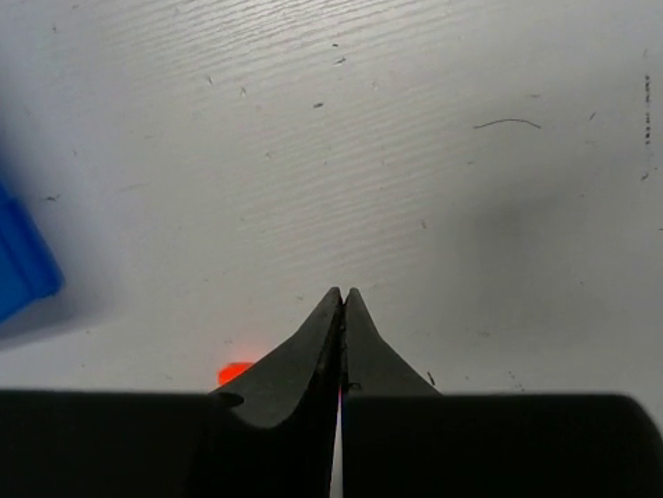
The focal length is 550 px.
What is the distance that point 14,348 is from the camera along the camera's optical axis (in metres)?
0.33

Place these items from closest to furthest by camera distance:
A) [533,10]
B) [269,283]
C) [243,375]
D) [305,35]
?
1. [243,375]
2. [533,10]
3. [305,35]
4. [269,283]

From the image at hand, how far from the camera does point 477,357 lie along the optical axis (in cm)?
27.7

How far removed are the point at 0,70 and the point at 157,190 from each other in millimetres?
92

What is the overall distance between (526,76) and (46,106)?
8.88 inches

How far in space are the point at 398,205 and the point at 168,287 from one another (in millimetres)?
131

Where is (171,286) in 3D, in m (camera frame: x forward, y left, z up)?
(0.295, 0.085, -0.020)

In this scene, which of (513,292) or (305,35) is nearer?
(305,35)

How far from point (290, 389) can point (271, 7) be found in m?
0.20

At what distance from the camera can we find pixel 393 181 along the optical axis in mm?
252

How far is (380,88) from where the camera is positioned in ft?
0.78

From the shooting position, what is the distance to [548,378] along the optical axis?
0.27 metres

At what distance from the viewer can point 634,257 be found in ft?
0.80

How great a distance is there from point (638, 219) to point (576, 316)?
0.06 meters

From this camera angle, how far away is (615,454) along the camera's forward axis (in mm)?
31

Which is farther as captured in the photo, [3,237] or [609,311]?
[3,237]

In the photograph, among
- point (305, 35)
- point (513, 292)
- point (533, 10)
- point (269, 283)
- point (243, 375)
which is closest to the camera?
point (243, 375)

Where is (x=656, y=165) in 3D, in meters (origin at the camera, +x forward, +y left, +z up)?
(0.227, -0.142, 0.036)

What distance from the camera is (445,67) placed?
22.9cm

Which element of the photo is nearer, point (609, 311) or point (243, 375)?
point (243, 375)

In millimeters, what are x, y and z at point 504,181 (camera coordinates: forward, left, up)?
(242, -79, 31)

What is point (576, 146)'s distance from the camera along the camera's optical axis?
23.1cm

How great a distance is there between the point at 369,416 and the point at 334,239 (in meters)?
0.23
